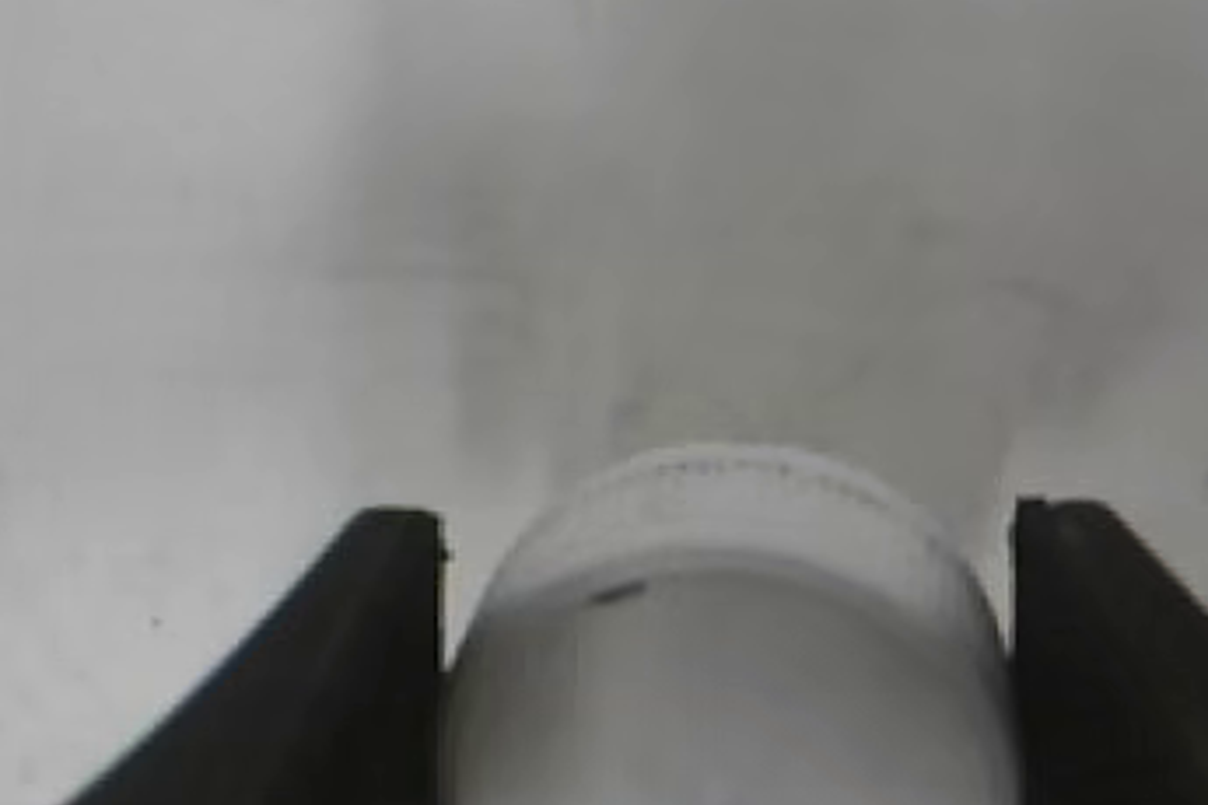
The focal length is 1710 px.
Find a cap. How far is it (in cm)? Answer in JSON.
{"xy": [730, 799], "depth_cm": 10.7}
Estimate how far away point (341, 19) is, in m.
0.128
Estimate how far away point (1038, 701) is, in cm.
10.8
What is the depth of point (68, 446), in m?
0.135
